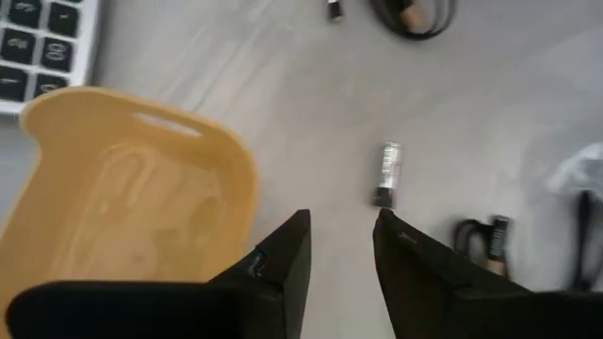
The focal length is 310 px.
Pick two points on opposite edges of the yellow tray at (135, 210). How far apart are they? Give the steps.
True span: about 10.8 cm
Edges: (17, 204), (253, 165)
Apparent span = sqrt((253 - 17)^2 + (204 - 165)^2) = 239 px
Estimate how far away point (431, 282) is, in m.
0.062
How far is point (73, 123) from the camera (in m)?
0.144
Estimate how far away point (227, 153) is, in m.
0.156
